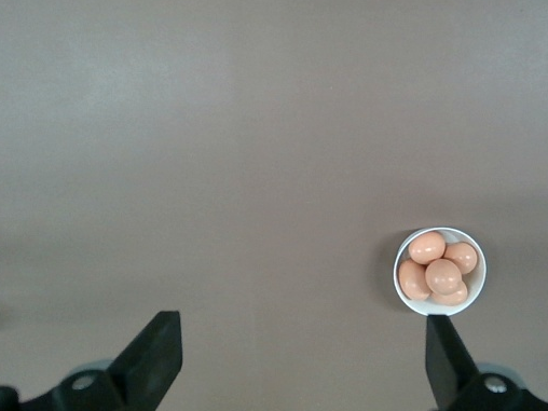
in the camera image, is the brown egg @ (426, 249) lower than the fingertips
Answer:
no
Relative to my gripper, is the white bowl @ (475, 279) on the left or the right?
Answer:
right
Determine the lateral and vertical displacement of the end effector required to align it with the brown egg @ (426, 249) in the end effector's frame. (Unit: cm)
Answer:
right: 13.0 centimeters, then down: 8.1 centimeters
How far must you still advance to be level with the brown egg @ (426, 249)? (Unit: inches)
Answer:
about 14.0 inches
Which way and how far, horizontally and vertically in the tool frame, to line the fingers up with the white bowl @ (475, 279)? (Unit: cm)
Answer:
right: 19.8 centimeters, then down: 12.6 centimeters
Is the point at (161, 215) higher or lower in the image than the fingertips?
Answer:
higher
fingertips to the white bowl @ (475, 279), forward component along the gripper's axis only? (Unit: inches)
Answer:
about 14.5 inches
